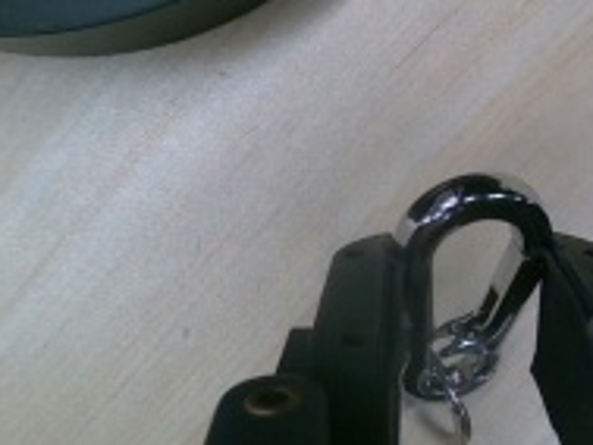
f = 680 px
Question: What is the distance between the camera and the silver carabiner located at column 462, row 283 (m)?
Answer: About 0.132 m from the camera.

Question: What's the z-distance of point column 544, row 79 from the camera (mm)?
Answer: I'd estimate 135 mm.

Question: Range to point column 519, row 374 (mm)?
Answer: 139 mm from the camera.

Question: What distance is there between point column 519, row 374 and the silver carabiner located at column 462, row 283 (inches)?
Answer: I get 1.0 in.

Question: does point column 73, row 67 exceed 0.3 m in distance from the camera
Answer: no

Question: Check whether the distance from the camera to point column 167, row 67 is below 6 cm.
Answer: no

